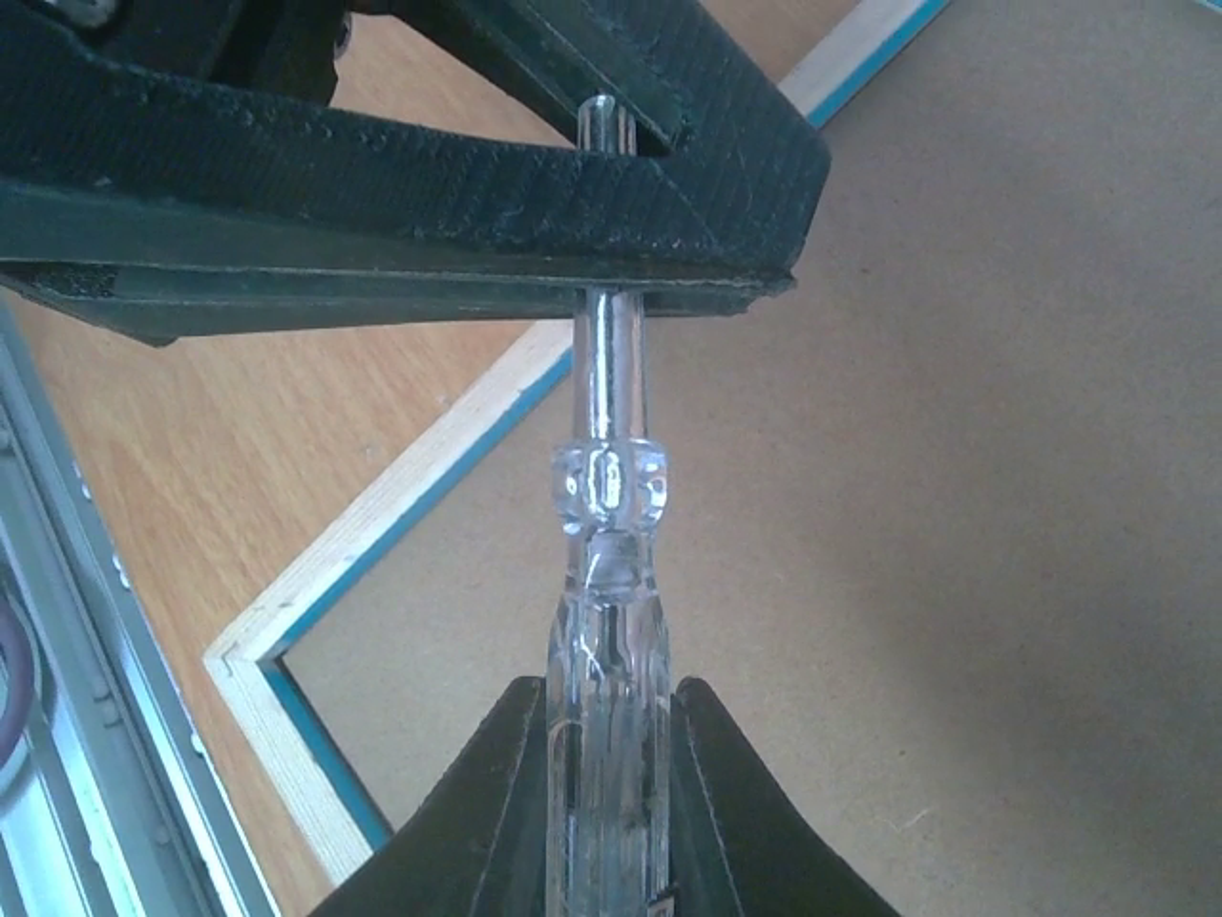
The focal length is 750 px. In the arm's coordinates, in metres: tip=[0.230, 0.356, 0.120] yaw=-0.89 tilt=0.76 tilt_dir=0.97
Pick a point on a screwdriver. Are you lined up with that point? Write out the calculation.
Screwdriver: pixel (608, 575)
Where the gripper would land, going straight down: (610, 719)
Gap right in the image: about 0.005 m
Gap up in the image: about 0.016 m
Image right, in the arm's axes = (cos(yaw), sin(yaw)) = (cos(-0.89), sin(-0.89)) = (0.629, -0.777)
Image up, in the arm's axes = (-sin(yaw), cos(yaw)) = (0.777, 0.629)
Move = gap right * image right + gap up * image up = 0.005 * (0.629, -0.777) + 0.016 * (0.777, 0.629) = (0.016, 0.006) m
Goal = tip + move = (0.230, 0.356) + (0.016, 0.006) = (0.246, 0.362) m
Distance to move = sqrt(0.016^2 + 0.006^2) = 0.017 m
Lined up (within 0.02 m)? 0.017 < 0.02, so yes
